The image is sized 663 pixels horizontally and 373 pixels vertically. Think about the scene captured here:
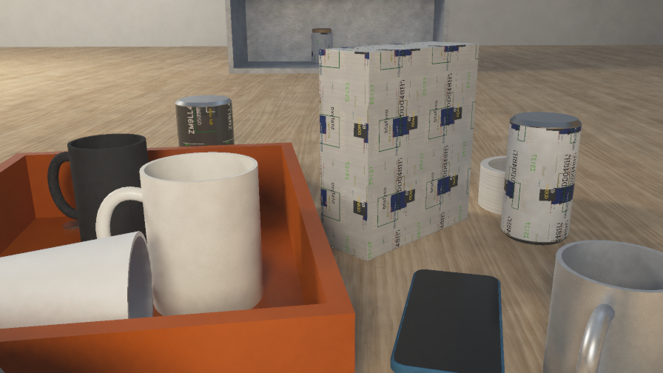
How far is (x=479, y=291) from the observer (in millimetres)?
462

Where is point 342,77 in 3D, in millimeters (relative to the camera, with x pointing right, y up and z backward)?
(10, 96, -509)

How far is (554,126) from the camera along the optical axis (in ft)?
1.751

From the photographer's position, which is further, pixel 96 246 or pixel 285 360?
pixel 96 246

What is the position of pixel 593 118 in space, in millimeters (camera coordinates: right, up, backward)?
(544, 141, -1208)

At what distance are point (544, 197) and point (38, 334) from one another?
44.3cm

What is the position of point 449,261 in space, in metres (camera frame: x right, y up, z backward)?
(0.109, -0.069, -0.536)

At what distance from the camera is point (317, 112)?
1.306 metres

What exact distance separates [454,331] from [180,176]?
0.808 feet

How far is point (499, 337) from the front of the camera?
397 mm

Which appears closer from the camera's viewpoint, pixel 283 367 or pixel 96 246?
pixel 283 367

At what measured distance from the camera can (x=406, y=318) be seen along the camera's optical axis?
0.422m

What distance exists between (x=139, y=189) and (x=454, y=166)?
1.053 ft

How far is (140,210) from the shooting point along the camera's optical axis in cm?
55.5

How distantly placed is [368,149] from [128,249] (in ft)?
0.756

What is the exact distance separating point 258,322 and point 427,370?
12.9 cm

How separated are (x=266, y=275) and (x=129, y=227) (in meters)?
0.146

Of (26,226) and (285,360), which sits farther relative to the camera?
(26,226)

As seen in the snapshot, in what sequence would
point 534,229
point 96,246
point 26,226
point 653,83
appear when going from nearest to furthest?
point 96,246, point 534,229, point 26,226, point 653,83

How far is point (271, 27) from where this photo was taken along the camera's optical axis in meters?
2.306

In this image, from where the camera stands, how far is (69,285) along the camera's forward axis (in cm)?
33.5

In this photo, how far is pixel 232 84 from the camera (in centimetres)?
178.1

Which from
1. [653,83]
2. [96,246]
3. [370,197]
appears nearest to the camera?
[96,246]
